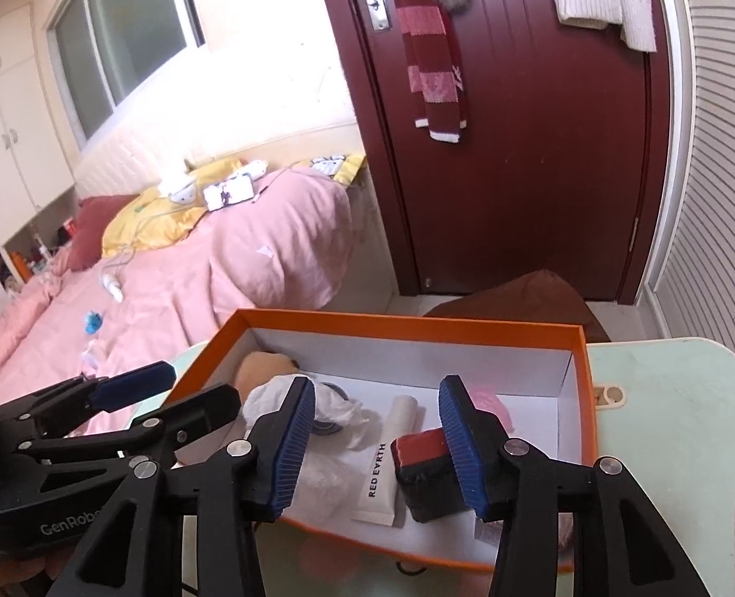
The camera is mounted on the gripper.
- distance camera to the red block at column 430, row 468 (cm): 12.1
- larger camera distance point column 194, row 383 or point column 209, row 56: point column 209, row 56
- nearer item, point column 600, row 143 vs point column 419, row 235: point column 600, row 143
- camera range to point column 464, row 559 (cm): 12.7
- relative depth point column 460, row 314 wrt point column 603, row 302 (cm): -12.9
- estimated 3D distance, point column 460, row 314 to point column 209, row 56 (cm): 102.0
